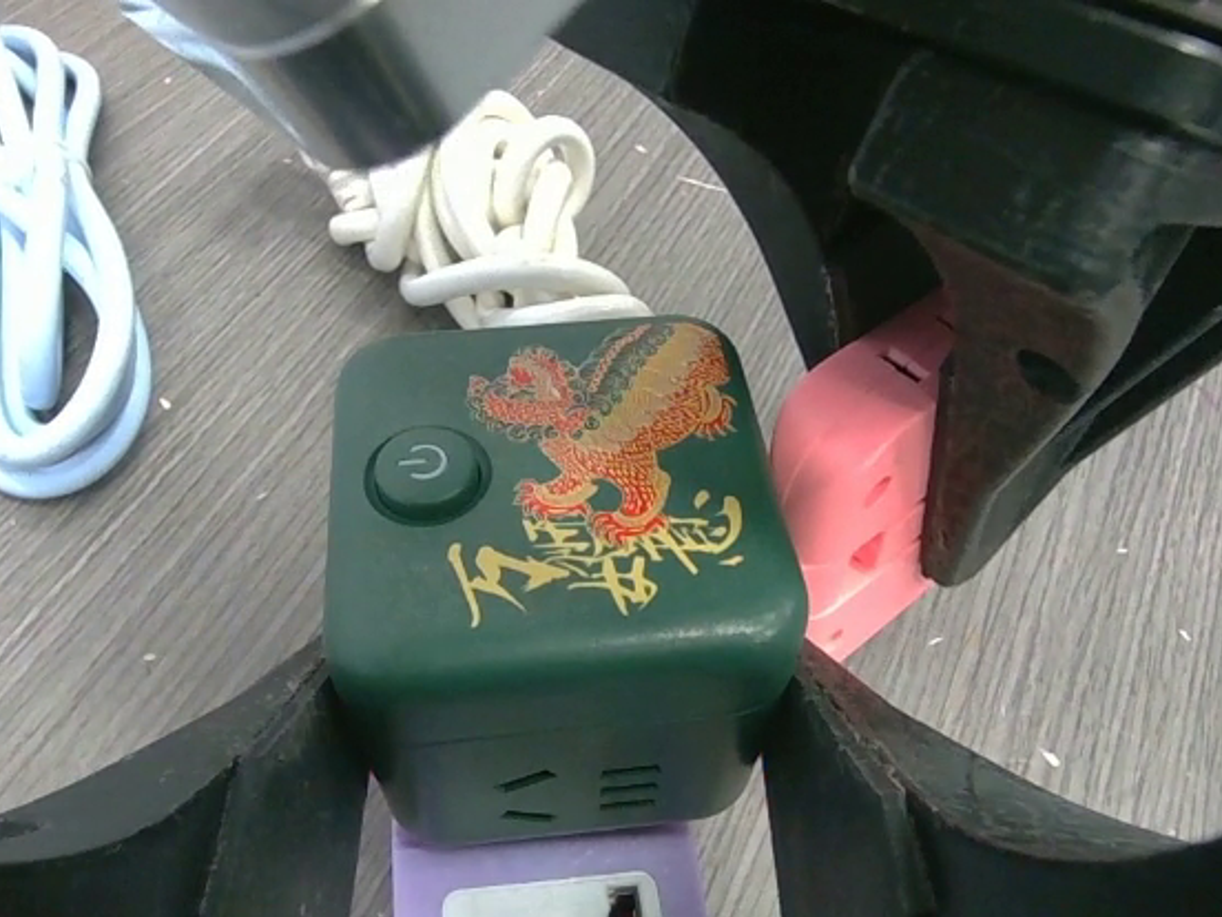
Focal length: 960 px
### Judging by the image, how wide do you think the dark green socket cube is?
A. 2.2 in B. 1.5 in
A

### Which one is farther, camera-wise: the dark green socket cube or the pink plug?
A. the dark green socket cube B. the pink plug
B

